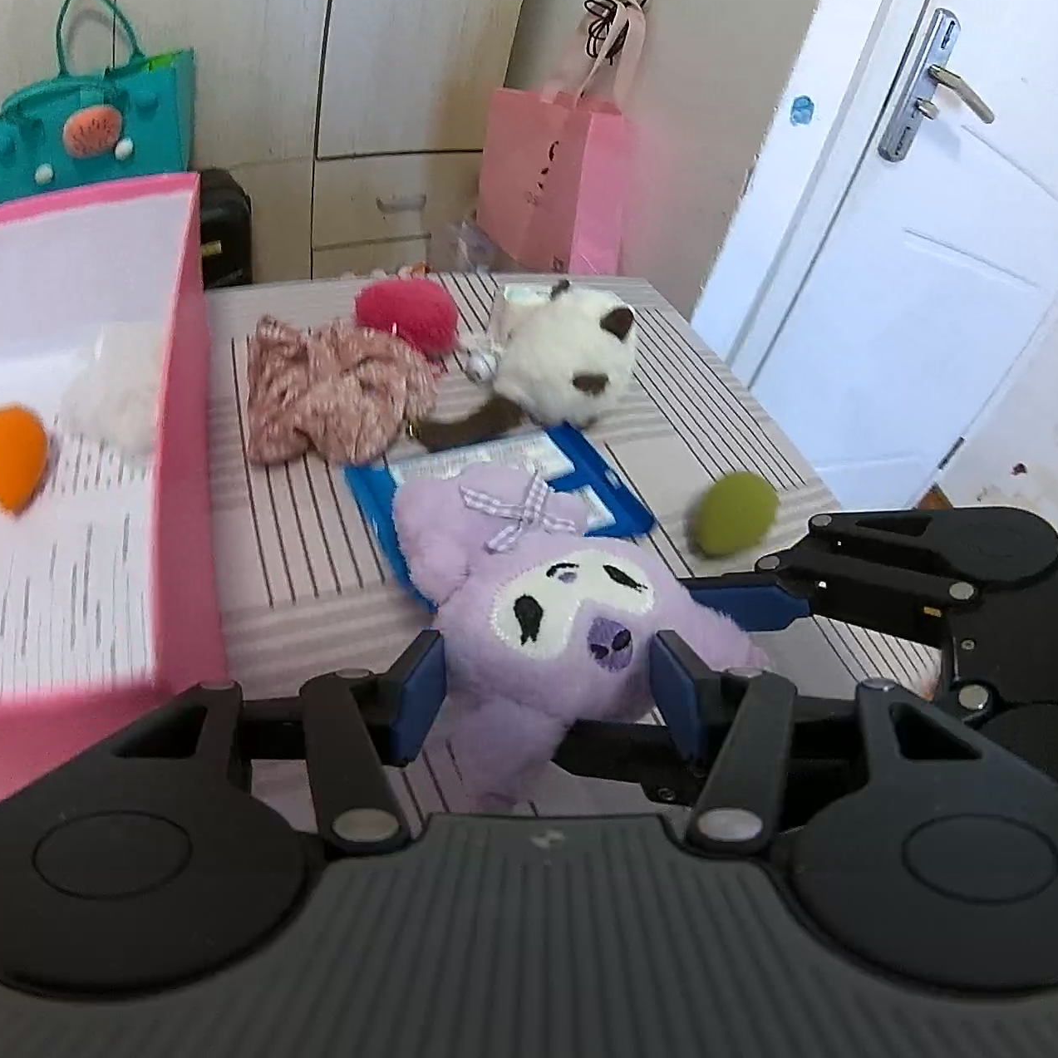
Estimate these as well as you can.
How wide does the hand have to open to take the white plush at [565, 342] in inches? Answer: About 2.7 inches
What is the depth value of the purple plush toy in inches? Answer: About 6.1 inches
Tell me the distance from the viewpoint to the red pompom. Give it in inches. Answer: About 13.6 inches
